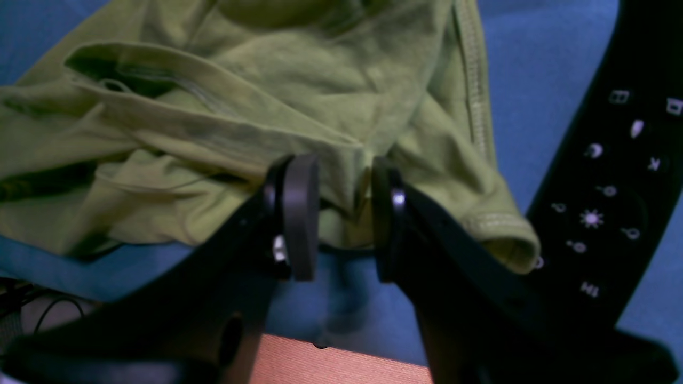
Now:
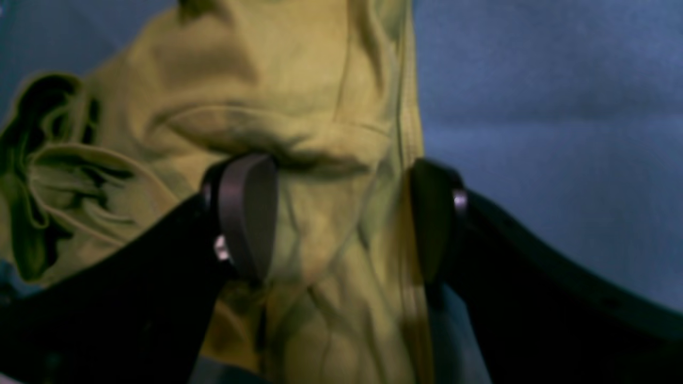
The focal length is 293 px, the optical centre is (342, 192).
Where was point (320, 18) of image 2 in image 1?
out of view
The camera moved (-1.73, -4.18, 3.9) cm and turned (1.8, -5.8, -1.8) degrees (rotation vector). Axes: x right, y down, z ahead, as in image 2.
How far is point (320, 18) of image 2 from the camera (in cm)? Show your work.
Same point in image 1: out of view, so can't triangulate
Depth ≈ 10.9 cm
